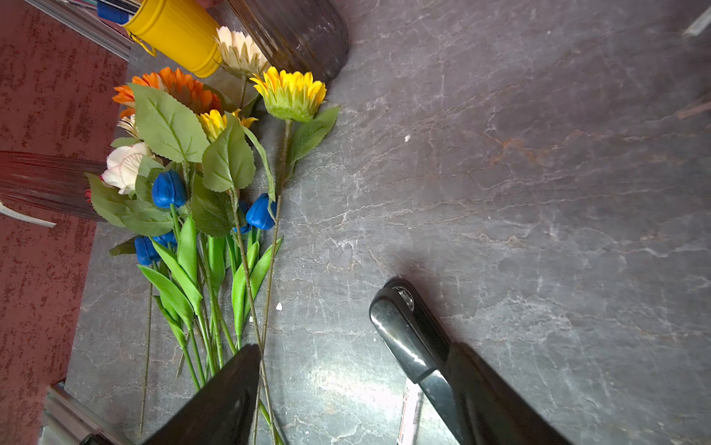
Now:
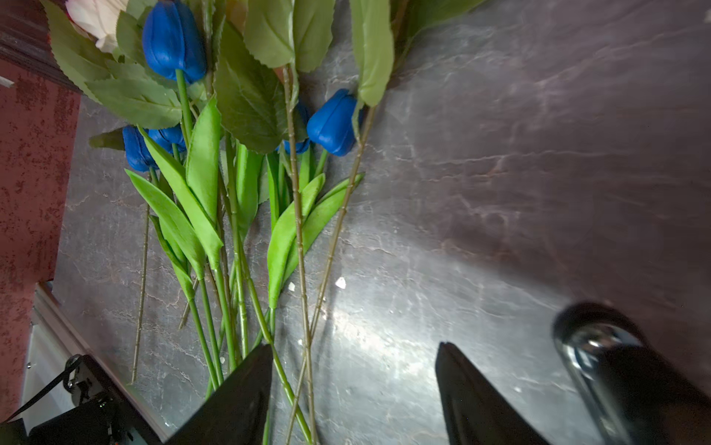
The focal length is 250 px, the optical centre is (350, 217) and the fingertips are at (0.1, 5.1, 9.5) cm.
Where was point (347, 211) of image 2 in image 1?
[275, 260]
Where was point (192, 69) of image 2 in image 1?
[178, 201]
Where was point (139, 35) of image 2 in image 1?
[148, 187]
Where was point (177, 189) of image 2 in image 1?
[172, 268]
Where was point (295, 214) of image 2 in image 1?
[244, 268]
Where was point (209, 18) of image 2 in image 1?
[186, 174]
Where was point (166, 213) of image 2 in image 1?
[165, 288]
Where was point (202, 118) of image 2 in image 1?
[185, 224]
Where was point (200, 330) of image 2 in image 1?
[192, 372]
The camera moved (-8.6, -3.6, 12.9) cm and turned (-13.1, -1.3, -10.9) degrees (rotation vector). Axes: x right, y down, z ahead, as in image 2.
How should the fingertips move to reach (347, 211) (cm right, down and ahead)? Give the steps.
Same point in image 1: (275, 260)
Lens distortion: small
Without the rotation = (275, 260) rotated by (13.1, 1.3, 10.9) degrees = (280, 188)
Parallax in x = 280 − 347 = -67 px
Pixels from centre = 280 − 350 = -70 px
Depth = (focal length × move right − pixels from centre × move ahead) / parallax = (250 × (-8.6) − (-70) × 12.9) / (-67) = (-2150 − (-903)) / (-67) = -1247 / (-67) = 18.6 cm
Right of the camera = (x − centre x) × depth / focal length = (347 − 350) × 18.6 / 250 = -0.2 cm
Down from the camera = (y − centre y) × depth / focal length = (211 − 217) × 18.6 / 250 = -0.4 cm
From the fingertips = (right, down, depth) − fingertips = (-0.2, -0.4, 18.6) − (0.1, 5.1, 9.5) = (-0.3, -5.5, 9.1) cm
Would closing now pinch that exact spot? no
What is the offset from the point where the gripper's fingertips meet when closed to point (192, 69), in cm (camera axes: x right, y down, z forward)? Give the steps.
Same point in image 1: (178, 201)
Lens distortion: small, but non-square pixels can throw off triangulation
Depth by eye ≈ 15.7 cm
Right of the camera ≈ -10.0 cm
Down from the camera ≈ -8.7 cm
From the fingertips = (right, down, depth) − fingertips = (-10.0, -8.7, 15.7) − (0.1, 5.1, 9.5) = (-10.1, -13.8, 6.2) cm
Would closing now pinch that exact spot? no
